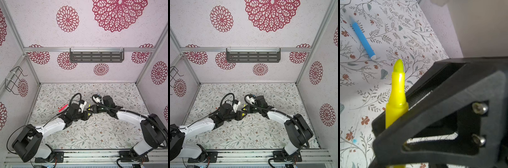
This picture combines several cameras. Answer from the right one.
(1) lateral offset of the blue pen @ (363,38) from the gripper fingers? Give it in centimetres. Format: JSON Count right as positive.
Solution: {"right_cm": -11.1}
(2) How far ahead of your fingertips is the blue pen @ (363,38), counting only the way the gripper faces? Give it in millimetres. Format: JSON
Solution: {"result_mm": 236}
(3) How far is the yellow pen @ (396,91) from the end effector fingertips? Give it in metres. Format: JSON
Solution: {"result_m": 0.059}
